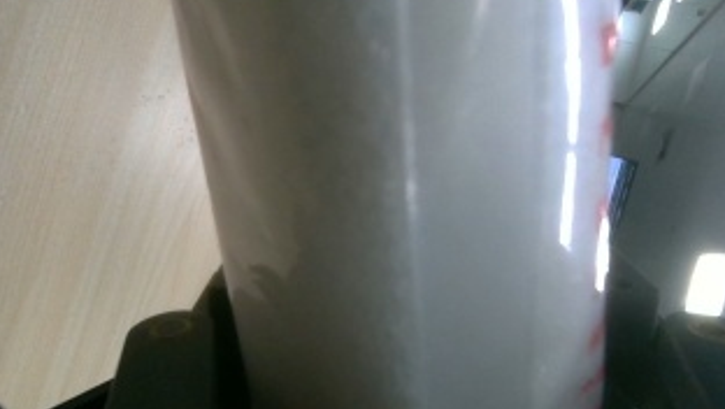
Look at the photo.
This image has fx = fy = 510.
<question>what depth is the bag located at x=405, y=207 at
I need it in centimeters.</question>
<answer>5.8 cm</answer>
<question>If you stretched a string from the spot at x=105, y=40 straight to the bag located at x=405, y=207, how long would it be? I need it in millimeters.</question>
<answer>178 mm</answer>
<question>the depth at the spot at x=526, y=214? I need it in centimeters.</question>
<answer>6.0 cm</answer>
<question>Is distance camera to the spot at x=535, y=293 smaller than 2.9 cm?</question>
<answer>Nope</answer>
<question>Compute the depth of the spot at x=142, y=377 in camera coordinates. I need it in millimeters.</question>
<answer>62 mm</answer>
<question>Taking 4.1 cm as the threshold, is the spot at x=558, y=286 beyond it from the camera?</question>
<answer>Yep</answer>
